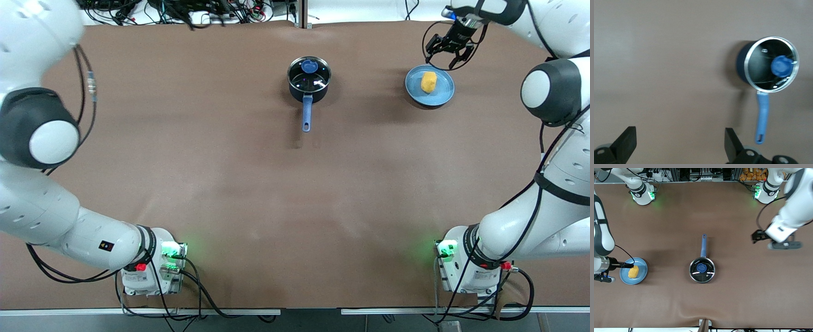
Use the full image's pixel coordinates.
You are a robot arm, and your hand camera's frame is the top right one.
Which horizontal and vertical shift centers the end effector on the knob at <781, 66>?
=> Right by 26.6 cm / up by 7.6 cm
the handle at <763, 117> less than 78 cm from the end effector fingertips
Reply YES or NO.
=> YES
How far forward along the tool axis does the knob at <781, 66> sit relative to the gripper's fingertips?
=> About 26.0 cm
